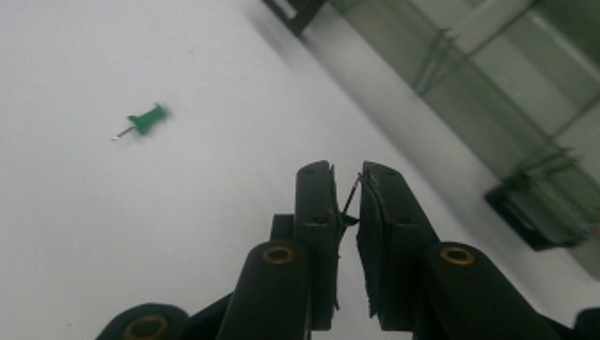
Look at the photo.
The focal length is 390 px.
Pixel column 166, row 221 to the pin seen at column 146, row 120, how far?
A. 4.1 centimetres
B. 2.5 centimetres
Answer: A. 4.1 centimetres
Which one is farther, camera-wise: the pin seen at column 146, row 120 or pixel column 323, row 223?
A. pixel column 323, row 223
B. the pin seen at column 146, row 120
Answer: B. the pin seen at column 146, row 120
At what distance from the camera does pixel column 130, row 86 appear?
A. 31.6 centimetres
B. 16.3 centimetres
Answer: B. 16.3 centimetres
